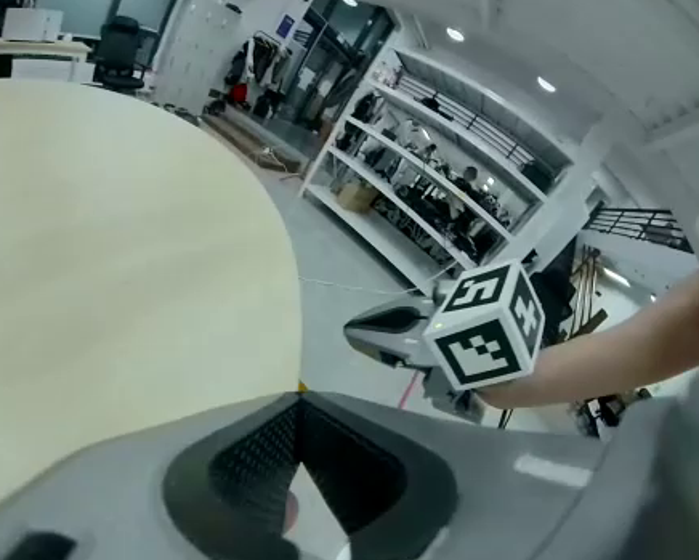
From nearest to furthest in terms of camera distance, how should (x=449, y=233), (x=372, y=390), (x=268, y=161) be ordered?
(x=372, y=390) < (x=449, y=233) < (x=268, y=161)

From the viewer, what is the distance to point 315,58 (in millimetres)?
4401

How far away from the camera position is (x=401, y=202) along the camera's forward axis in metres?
2.20

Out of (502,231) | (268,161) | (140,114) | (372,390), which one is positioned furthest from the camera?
(268,161)

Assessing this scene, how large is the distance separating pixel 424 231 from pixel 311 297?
1.81 m

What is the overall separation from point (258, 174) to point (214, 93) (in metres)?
2.86

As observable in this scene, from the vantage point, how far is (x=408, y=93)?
7.710 ft

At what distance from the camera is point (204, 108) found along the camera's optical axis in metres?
3.20

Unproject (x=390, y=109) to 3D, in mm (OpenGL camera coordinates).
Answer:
(504, 1783, -2299)

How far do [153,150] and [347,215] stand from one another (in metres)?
2.29

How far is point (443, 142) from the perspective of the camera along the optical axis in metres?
2.34

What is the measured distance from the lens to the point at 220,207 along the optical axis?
251 mm

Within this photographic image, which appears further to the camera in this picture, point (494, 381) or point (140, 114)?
point (140, 114)

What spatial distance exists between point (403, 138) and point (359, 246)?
1.20 meters

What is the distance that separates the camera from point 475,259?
7.330ft

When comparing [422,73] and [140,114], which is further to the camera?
[422,73]

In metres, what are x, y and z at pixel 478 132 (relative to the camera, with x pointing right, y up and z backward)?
(1.452, 1.549, -2.325)

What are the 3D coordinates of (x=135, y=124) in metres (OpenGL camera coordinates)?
(-0.347, 0.274, -0.263)

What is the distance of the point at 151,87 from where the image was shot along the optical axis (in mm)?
2333

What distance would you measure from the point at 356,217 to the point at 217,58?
11.836 feet

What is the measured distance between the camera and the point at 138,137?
243 mm

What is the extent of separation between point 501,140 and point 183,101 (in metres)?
4.46

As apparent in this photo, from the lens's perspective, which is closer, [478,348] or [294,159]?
[478,348]
